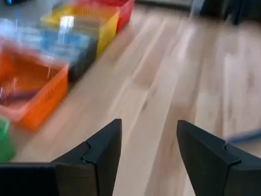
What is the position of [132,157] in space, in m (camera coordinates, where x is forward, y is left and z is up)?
(0.239, -0.003, -0.081)

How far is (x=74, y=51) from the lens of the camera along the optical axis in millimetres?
346

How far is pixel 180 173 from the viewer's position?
223 millimetres

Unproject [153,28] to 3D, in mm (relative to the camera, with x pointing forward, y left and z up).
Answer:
(495, -67, 195)

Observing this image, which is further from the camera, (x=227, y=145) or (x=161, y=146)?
(x=161, y=146)

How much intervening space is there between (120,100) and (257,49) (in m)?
0.36

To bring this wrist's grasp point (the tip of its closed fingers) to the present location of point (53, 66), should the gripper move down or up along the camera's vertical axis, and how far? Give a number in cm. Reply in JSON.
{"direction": "up", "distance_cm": 7.3}

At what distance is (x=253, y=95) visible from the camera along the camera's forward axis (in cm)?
31.3

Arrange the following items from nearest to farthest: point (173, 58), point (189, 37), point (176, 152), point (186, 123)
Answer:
point (186, 123)
point (176, 152)
point (173, 58)
point (189, 37)

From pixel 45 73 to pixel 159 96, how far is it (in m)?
0.21

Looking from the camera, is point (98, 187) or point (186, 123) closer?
point (98, 187)

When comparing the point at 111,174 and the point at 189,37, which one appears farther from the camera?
the point at 189,37

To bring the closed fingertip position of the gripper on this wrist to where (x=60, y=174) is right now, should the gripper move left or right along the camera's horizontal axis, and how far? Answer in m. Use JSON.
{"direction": "left", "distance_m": 0.027}

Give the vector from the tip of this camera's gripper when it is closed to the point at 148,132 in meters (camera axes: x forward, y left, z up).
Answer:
(0.156, -0.014, -0.032)

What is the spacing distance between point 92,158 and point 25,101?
0.30 metres

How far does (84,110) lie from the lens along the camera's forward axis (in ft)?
0.97

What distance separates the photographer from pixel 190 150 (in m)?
0.09

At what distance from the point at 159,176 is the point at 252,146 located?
14.2cm

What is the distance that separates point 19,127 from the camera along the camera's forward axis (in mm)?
273

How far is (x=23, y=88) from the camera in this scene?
1.074 ft

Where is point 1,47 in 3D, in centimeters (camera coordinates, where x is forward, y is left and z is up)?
(29.9, 21.6, 8.5)

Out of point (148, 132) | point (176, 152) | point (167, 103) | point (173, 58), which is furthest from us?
point (173, 58)

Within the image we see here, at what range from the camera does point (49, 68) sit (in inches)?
11.89

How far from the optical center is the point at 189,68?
1.214 ft

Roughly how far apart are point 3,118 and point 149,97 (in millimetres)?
214

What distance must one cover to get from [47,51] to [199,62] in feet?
1.03

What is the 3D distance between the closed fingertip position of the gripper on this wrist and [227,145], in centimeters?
4.7
